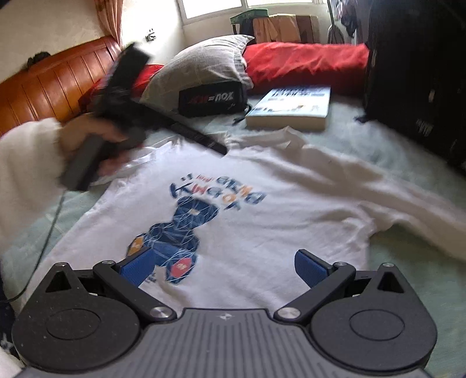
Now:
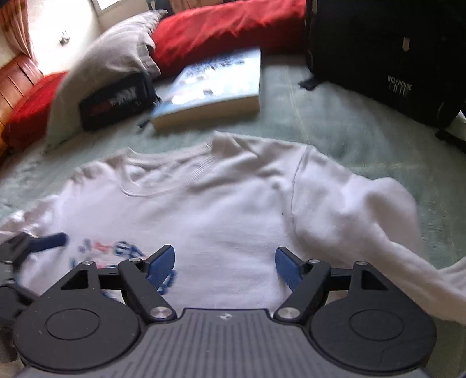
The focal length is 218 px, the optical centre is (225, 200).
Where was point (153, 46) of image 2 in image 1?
[245, 65]
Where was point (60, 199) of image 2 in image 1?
[159, 150]
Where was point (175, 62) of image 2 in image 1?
[262, 83]
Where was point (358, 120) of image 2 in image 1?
[390, 146]
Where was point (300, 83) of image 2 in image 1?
[355, 117]
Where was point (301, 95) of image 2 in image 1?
[355, 124]
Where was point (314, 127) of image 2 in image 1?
[360, 144]
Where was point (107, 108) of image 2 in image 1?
[205, 102]
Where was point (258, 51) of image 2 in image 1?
[328, 89]
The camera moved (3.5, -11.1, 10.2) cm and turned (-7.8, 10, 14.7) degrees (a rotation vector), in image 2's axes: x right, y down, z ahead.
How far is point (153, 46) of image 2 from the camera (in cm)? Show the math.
In image 1: (245, 65)
Lens distortion: too large to triangulate
Depth ≈ 47.1 cm
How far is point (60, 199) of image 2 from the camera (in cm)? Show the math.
In image 1: (159, 150)
Lens distortion: too large to triangulate
Depth ≈ 28.6 cm
